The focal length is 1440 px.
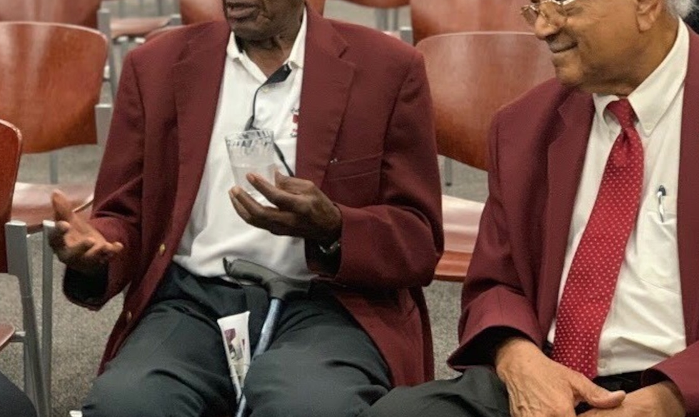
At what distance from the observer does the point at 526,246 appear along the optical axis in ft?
7.90

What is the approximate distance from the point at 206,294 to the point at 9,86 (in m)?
1.35

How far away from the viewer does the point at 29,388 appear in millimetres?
3228

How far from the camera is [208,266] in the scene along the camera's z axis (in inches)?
105

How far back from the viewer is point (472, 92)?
11.4 feet

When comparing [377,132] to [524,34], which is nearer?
[377,132]

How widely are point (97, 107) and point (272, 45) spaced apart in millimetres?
992

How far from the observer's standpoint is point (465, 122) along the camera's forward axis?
11.4 ft

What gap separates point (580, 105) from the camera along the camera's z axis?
2400 millimetres

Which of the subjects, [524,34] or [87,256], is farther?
[524,34]

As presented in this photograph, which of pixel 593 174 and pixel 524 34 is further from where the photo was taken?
pixel 524 34

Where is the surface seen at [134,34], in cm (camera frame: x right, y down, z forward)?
(-86, -70, 575)

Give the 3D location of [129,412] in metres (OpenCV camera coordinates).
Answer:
(-0.36, 0.33, 2.35)

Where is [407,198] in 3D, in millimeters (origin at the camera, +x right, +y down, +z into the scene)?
(106, -19, 2648)

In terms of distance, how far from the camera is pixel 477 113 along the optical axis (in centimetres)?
348

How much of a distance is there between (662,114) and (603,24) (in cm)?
18

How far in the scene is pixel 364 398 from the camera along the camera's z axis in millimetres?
2412

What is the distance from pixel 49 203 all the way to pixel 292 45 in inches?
45.6

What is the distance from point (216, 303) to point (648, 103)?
0.86 metres

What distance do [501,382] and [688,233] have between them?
372mm

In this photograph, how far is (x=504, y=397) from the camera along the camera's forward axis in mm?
2276
